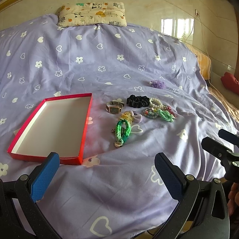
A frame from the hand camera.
Is the purple scrunchie at (x=157, y=84) nearer to the point the photo was taken from than the square watch at (x=114, y=108)?
[1] Yes
[2] No
Answer: [2] No
Please tell me the depth of the black scrunchie at (x=137, y=101) as seen from the camera.
[1] 0.935 m
[2] 0.269 m
[3] 0.408 m
[4] 0.618 m
Answer: [3] 0.408 m
Tell me which of the spot at (x=169, y=66) and the spot at (x=133, y=212) sits nearer to the lens.
[1] the spot at (x=133, y=212)
[2] the spot at (x=169, y=66)
Answer: [1] the spot at (x=133, y=212)
depth of the shallow red box at (x=86, y=117)
[1] 0.133 m
[2] 0.285 m
[3] 0.612 m
Answer: [2] 0.285 m
distance camera the spot at (x=152, y=136)
[1] 0.271 m
[2] 0.548 m
Answer: [1] 0.271 m
Would you say the spot at (x=163, y=193) or the spot at (x=93, y=131) is farther from the camera?
[1] the spot at (x=93, y=131)
[2] the spot at (x=163, y=193)
Answer: [1] the spot at (x=93, y=131)
What depth does the camera see the spot at (x=95, y=186) at?
[1] 0.152 m
[2] 0.106 m
Answer: [1] 0.152 m
dist the shallow red box at (x=86, y=117) to the square watch at (x=114, y=108)?
[1] 0.188 m
[2] 0.105 m
[3] 0.335 m
Answer: [2] 0.105 m
